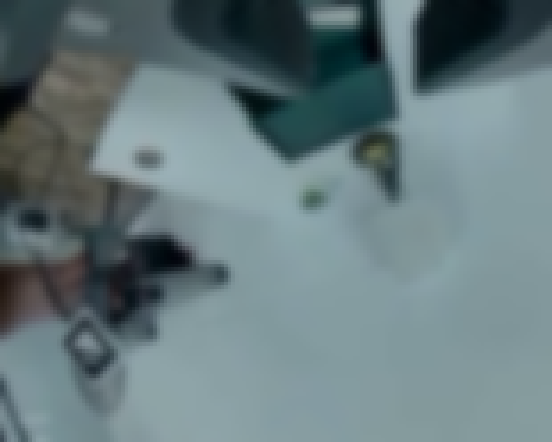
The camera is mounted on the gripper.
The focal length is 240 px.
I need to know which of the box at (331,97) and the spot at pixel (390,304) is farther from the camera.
the spot at pixel (390,304)
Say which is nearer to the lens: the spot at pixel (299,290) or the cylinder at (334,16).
the cylinder at (334,16)
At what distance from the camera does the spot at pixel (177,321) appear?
1.400 meters
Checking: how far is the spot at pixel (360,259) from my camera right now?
0.685 meters
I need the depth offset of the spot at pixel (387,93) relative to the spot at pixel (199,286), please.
0.112 meters
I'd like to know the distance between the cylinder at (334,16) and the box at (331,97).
0.135 meters
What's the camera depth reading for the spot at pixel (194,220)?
1.416 meters
